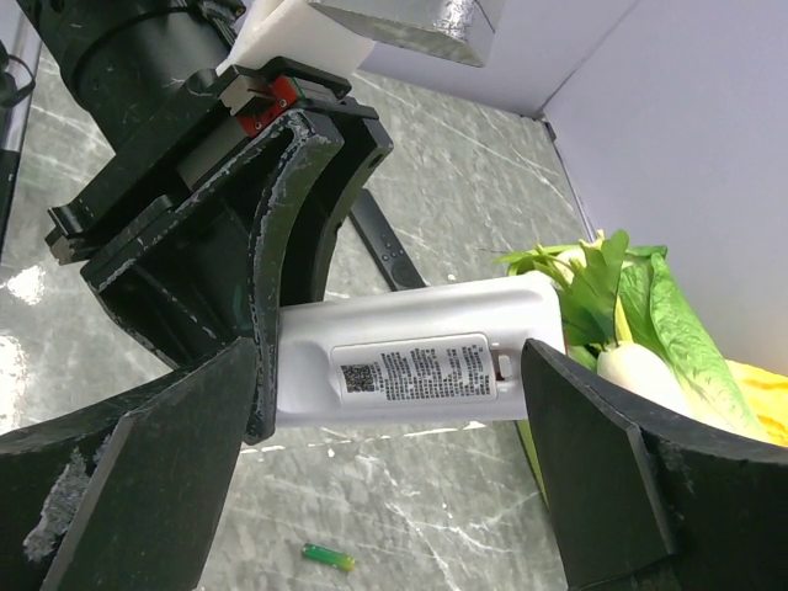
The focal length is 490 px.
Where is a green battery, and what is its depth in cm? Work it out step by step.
Pixel: (326, 557)
Edge pixels: (304, 548), (355, 566)
Span in the image = √((355 − 304)² + (566 − 548)²) = 54 px
Actual span ≈ 4.4 cm
Distance = focal length × actual span ÷ span in the image = 490 × 4.4 ÷ 54 = 39.9 cm
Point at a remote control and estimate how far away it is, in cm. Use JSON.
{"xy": [419, 363], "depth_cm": 16.1}
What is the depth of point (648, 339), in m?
0.47
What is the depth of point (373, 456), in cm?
44.4
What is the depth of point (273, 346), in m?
0.17
